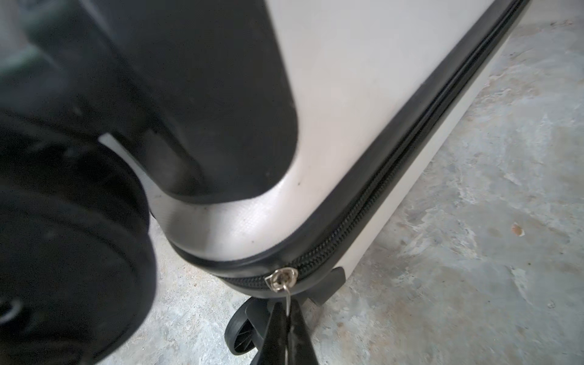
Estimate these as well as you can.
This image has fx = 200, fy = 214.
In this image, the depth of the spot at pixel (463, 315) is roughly 16 cm.
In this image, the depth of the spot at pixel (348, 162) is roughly 8 cm.
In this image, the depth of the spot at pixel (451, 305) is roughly 17 cm.
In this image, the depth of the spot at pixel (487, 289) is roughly 16 cm.
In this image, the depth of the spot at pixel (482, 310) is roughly 16 cm.
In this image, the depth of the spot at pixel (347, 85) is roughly 7 cm.
